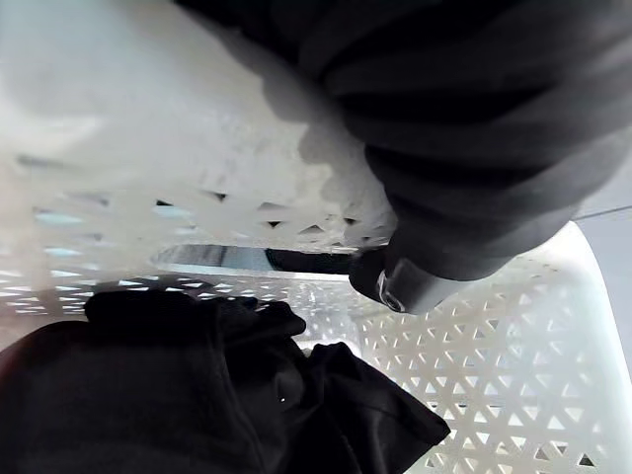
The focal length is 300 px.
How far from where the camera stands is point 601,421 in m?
0.135

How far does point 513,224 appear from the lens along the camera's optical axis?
6.3 cm

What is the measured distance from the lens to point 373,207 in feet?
0.264

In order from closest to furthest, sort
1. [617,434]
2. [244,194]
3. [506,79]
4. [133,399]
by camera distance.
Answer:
1. [506,79]
2. [244,194]
3. [133,399]
4. [617,434]

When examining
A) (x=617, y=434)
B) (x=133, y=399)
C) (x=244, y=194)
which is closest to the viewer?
(x=244, y=194)

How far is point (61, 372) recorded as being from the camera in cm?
9.5

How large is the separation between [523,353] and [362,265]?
113 millimetres

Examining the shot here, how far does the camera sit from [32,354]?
9.8 centimetres

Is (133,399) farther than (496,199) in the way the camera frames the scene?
Yes

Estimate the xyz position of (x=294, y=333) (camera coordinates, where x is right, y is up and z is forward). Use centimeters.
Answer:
(-1.6, -4.7, 16.2)

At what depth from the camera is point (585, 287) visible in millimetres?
146

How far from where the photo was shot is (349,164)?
0.066 metres

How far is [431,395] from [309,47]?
215mm

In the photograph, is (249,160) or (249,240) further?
(249,240)

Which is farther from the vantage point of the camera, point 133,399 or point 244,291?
point 244,291

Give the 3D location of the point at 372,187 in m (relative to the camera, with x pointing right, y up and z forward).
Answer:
(0.012, 0.015, 0.075)

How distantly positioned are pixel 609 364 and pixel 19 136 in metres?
0.211

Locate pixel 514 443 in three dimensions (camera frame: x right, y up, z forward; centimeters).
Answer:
(10.1, -10.4, 15.8)

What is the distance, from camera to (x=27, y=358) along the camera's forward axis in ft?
0.317

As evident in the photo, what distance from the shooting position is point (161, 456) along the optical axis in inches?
3.39

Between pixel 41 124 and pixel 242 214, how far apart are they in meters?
0.037

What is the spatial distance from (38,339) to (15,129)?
0.094 meters

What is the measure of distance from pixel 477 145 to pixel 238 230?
5.8 cm
